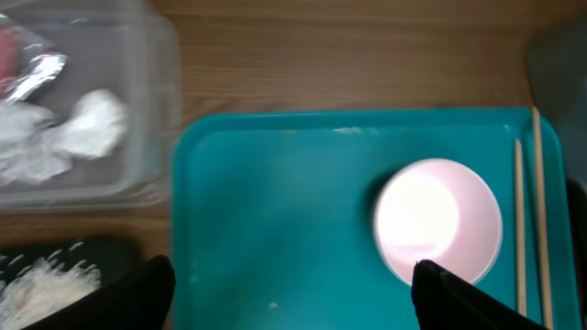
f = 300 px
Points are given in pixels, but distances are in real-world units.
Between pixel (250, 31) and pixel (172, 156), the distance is 15.5 centimeters.
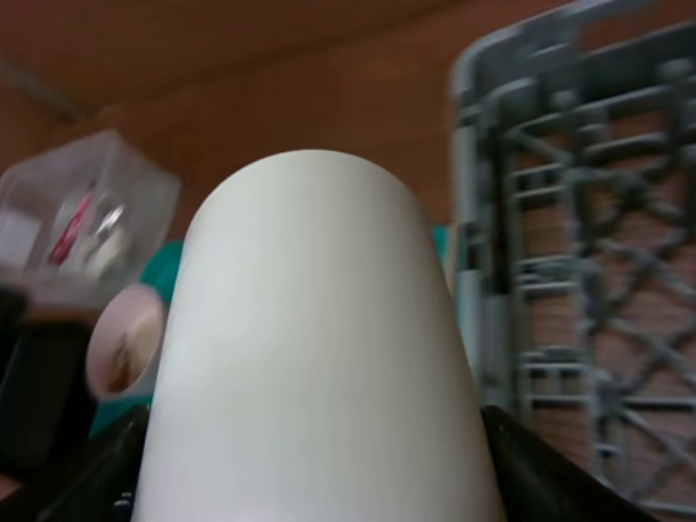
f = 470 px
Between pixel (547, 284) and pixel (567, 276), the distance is 1.3 centimeters.
